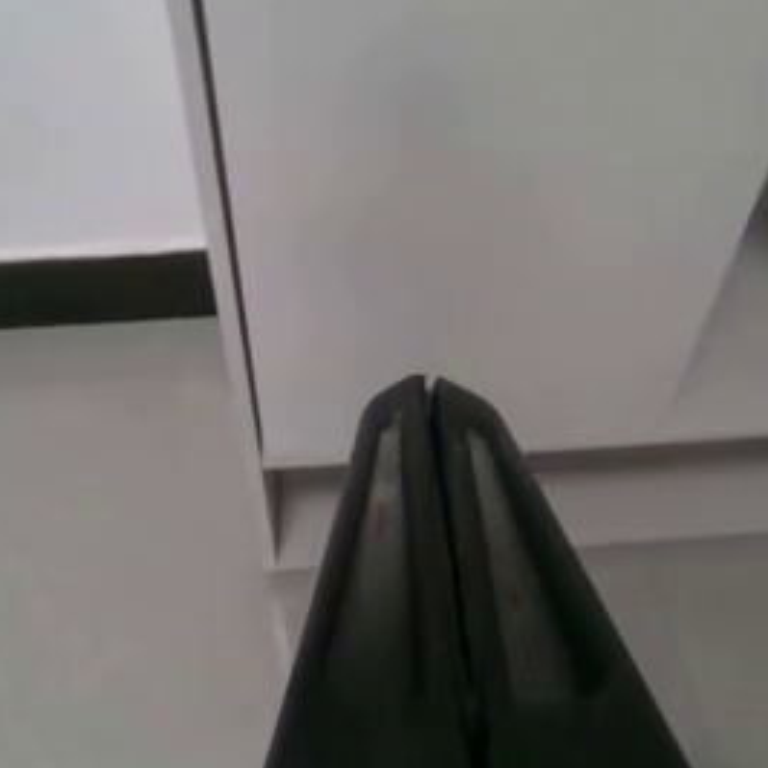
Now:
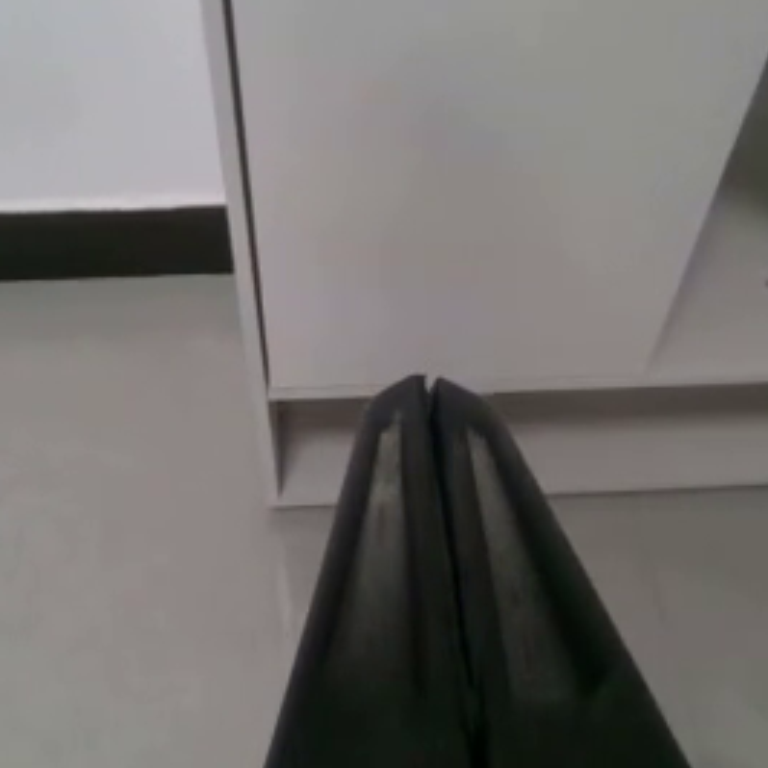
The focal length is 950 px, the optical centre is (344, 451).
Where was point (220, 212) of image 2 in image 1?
[204, 249]
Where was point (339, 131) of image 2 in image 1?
[330, 203]
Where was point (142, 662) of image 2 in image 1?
[136, 742]
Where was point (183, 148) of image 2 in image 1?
[164, 191]
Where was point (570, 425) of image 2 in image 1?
[585, 476]
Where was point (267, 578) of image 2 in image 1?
[264, 647]
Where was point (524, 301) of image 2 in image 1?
[530, 366]
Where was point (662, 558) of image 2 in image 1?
[677, 615]
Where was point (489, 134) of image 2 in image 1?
[492, 201]
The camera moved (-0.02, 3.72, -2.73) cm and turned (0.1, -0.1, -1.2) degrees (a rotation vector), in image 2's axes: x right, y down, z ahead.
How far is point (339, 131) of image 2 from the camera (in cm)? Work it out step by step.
Same point in image 1: (330, 203)
Lens distortion: small
Without the rotation = (330, 203) rotated by (-0.1, 0.1, 1.2) degrees = (337, 205)
Disparity in y = 205 - 131 = 74 px
Pixels from centre = 205 - 451 = -246 px
Depth = (focal length · move down - pixels from centre · move ahead) / disparity = (950 · 3.72 - (-246) · (-2.73)) / 74 = (3534 - 671.58) / 74 = 2862.42 / 74 = 38.7 cm
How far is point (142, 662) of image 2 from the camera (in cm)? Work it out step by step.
Same point in image 1: (136, 742)
Lens distortion: small
Without the rotation = (136, 742) rotated by (-0.1, 0.1, 1.2) degrees = (132, 739)
Disparity in y = 739 - 662 = 77 px
Pixels from centre = 739 - 451 = 288 px
Depth = (focal length · move down - pixels from centre · move ahead) / disparity = (950 · 3.72 - 288 · (-2.73)) / 77 = (3534 - (-786.24)) / 77 = 4320.24 / 77 = 56.1 cm
